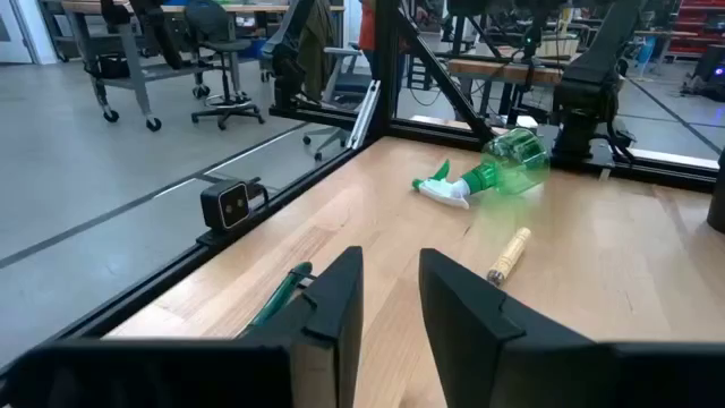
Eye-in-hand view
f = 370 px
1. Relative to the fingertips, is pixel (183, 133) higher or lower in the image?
In the image, pixel (183, 133) appears higher than the fingertips.
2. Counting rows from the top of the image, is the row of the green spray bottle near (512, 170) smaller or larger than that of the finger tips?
The row number is smaller for the green spray bottle near (512, 170).
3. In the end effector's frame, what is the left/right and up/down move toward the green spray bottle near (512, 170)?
In the tool frame, pointing the fingers straight at the green spray bottle near (512, 170) calls for a shift of 19.6 cm right and 7.9 cm down.
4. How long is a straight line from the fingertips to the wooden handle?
The distance separating the wooden handle from the fingertips is 28.8 cm.
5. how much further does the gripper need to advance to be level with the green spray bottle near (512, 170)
The approach depth from the fingertips to the green spray bottle is about 39.0 cm.
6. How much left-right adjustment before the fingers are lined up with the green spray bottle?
The left/right displacement of the green spray bottle relative to the tool tip is 19.6 cm right.
